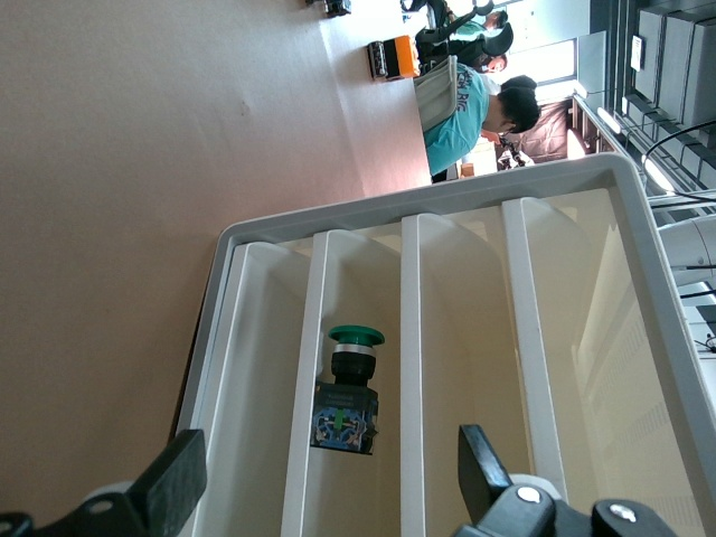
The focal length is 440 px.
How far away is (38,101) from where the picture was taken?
21.4 cm

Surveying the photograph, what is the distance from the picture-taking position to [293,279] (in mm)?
373

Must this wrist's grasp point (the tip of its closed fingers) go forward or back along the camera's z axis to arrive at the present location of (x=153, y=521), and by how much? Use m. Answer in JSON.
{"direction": "back", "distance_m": 0.050}

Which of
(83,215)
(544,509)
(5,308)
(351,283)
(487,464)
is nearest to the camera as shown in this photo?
(544,509)

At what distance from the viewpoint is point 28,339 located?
198 millimetres

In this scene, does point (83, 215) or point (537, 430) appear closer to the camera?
point (537, 430)

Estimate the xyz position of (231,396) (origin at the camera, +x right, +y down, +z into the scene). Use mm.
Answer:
(-89, 84, 295)

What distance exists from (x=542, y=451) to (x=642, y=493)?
0.327ft

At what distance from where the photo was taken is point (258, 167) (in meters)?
0.410

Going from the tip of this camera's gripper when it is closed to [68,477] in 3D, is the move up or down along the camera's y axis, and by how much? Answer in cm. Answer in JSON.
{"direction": "down", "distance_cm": 3.7}

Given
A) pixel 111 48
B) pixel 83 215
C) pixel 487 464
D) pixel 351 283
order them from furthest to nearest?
pixel 351 283 > pixel 111 48 > pixel 83 215 > pixel 487 464

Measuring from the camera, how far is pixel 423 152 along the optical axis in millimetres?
1387

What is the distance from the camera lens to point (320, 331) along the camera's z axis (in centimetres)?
28.1

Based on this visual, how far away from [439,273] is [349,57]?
535mm

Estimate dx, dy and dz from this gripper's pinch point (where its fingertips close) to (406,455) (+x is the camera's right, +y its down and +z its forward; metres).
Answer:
(0.034, 0.032, 0.060)

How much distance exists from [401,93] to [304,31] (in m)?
0.628

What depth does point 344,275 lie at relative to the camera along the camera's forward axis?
12.75 inches

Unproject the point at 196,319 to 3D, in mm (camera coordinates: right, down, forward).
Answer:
(-117, 33, 306)

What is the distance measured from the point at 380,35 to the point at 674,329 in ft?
3.178

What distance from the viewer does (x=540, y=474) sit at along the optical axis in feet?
0.652

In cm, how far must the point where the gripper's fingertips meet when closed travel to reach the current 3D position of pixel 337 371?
11.5

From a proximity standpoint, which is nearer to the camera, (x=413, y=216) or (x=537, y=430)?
(x=537, y=430)

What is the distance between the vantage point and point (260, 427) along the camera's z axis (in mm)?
313

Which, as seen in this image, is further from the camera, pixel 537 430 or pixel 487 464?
pixel 537 430

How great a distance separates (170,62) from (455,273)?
263 millimetres

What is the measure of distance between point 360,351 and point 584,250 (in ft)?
0.582

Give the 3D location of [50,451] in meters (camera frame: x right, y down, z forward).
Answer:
(-0.147, 0.084, 0.203)
